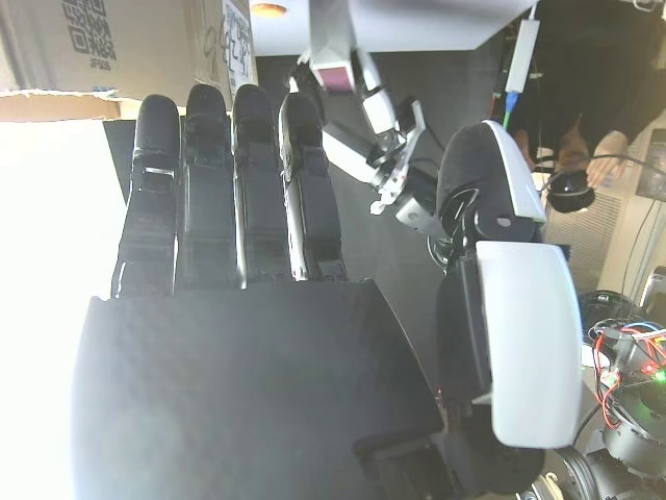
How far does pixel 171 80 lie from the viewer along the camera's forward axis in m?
0.199

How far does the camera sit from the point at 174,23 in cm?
20.1

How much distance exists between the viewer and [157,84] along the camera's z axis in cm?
18.6
